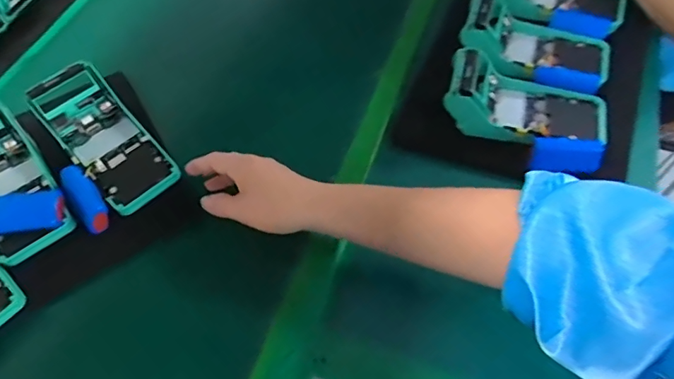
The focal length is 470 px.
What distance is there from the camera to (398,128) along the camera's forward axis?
0.530 metres

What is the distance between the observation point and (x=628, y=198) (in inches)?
12.28

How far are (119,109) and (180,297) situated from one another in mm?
220

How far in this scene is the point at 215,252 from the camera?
488mm

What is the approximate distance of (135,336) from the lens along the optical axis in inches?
18.10

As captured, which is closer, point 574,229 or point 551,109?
point 574,229

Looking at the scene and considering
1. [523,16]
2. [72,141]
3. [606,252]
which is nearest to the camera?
[606,252]

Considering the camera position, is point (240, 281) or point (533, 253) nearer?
point (533, 253)

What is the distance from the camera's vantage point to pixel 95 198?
45.4cm

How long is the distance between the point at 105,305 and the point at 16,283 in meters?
0.079

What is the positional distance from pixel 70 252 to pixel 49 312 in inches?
2.28

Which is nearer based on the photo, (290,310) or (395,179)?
(290,310)

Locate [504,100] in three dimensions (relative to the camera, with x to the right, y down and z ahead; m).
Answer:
(0.191, -0.101, 0.536)

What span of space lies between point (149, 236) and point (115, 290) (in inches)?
2.37

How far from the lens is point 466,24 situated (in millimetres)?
541

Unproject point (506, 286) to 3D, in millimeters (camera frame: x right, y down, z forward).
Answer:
(122, 69, 338)

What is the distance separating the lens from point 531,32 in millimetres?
609

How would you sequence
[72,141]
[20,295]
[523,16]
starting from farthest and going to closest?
1. [523,16]
2. [72,141]
3. [20,295]

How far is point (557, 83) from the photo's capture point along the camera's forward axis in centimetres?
53.6

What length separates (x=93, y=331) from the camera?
44.8 cm

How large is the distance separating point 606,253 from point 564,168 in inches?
8.82

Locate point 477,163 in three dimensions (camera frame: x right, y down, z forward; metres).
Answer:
(0.154, -0.028, 0.519)

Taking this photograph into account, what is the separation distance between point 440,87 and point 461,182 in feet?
0.358
